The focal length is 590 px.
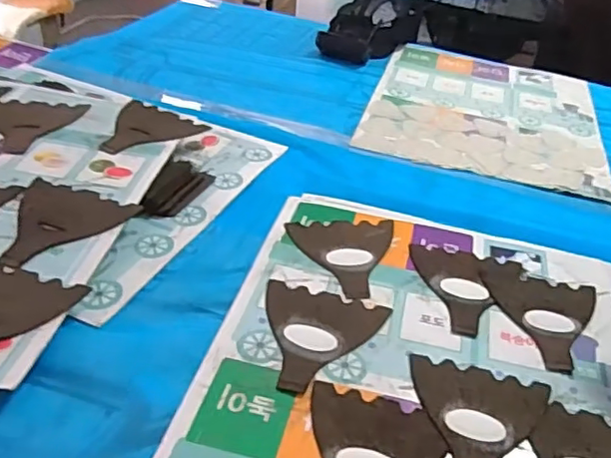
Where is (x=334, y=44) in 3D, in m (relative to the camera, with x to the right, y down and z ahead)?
(0.057, -0.335, 1.071)

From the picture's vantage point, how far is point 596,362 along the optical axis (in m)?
0.53

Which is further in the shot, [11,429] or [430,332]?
[430,332]

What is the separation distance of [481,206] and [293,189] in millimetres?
241

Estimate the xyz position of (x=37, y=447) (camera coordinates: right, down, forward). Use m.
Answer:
(-0.198, 0.164, 0.451)

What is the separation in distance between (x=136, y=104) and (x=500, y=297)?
55.2 cm

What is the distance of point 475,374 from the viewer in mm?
517

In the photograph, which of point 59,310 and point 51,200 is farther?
point 51,200

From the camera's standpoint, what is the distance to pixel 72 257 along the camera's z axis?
0.59m

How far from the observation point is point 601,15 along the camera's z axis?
149.0 centimetres

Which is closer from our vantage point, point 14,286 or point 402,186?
point 14,286

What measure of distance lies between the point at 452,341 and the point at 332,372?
123 millimetres

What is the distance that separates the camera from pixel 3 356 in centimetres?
49.0

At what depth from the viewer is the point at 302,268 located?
2.029ft

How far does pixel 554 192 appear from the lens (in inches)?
30.21

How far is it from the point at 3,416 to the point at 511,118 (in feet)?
2.67

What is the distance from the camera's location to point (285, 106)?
0.91m

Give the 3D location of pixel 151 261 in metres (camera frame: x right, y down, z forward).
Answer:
(-0.158, 0.035, 0.622)

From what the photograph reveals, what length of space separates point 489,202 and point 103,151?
1.588ft

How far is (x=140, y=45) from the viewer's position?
1.05 m

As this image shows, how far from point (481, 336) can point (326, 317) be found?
151 millimetres

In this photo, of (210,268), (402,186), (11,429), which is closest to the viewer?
(11,429)

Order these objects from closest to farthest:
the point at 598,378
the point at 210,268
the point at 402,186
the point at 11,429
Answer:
the point at 11,429 → the point at 598,378 → the point at 210,268 → the point at 402,186
